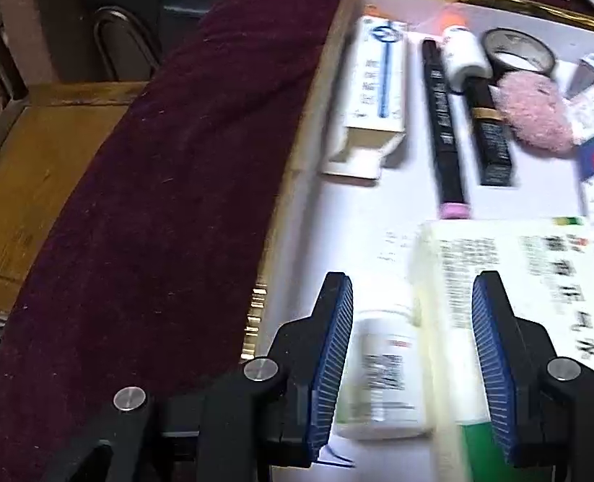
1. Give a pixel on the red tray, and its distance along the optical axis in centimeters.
I can't answer that: there isn't a red tray in the photo.
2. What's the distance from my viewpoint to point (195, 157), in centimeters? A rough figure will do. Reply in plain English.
Looks like 22 centimetres.
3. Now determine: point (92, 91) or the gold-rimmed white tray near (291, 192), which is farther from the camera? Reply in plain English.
Point (92, 91), by depth.
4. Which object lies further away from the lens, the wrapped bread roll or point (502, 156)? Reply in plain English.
I don't see any wrapped bread roll in this image.
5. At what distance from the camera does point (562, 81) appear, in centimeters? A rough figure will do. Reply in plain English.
I'd say 26 centimetres.
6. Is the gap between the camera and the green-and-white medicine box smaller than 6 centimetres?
Nope
